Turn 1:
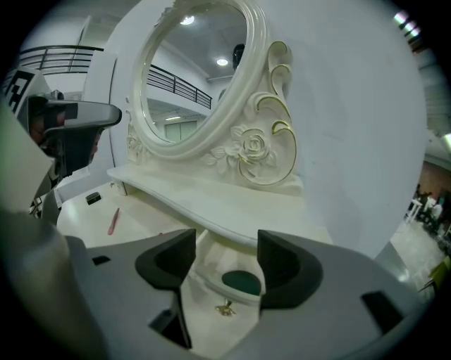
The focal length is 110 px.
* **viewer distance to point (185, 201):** 18.4 cm
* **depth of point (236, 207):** 17.8 cm
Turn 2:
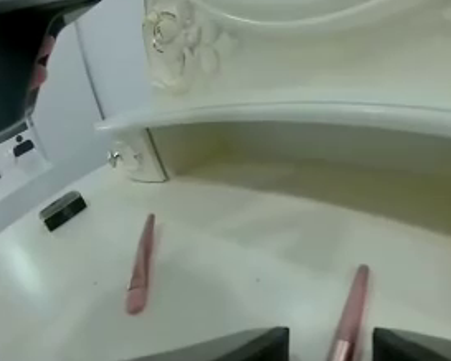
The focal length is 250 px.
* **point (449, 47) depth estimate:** 12.8 cm
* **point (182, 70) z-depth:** 38.4 cm
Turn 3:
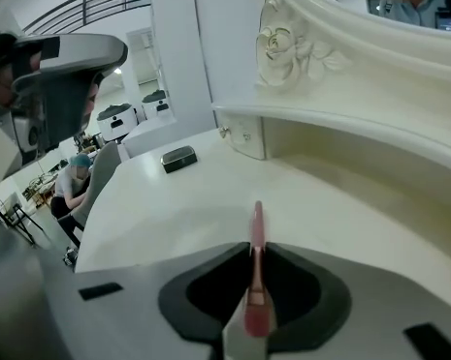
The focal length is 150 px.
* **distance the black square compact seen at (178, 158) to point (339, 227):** 26.4 cm
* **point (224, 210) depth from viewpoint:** 15.9 cm
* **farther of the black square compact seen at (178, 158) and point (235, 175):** the black square compact seen at (178, 158)
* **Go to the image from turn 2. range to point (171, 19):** 34.7 cm
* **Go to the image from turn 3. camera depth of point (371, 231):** 8.4 cm
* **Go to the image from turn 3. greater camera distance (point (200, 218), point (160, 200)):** point (160, 200)
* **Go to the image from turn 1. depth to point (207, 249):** 15.0 cm
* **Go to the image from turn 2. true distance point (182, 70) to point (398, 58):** 30.5 cm
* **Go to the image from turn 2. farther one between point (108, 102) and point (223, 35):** point (108, 102)
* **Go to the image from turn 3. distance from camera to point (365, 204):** 10.6 cm
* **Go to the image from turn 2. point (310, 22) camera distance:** 20.1 cm
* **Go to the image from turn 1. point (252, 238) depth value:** 11.9 cm
